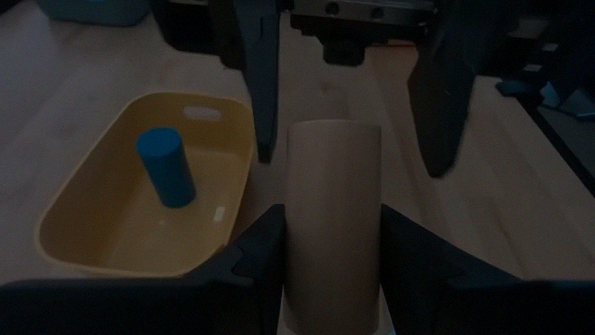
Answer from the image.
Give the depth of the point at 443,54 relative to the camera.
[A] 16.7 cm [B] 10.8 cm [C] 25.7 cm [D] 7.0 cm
[B] 10.8 cm
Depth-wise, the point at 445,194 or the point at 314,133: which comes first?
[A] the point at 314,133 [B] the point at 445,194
[A] the point at 314,133
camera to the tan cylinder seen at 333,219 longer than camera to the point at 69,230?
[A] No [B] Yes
[A] No
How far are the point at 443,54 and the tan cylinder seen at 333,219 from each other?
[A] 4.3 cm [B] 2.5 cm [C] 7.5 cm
[C] 7.5 cm
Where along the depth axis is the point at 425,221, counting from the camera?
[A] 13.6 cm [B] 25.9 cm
[B] 25.9 cm
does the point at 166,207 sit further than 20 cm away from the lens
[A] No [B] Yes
[B] Yes
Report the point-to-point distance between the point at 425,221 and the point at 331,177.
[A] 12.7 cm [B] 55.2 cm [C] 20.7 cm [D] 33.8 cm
[C] 20.7 cm
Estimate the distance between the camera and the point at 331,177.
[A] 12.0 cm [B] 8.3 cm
[B] 8.3 cm
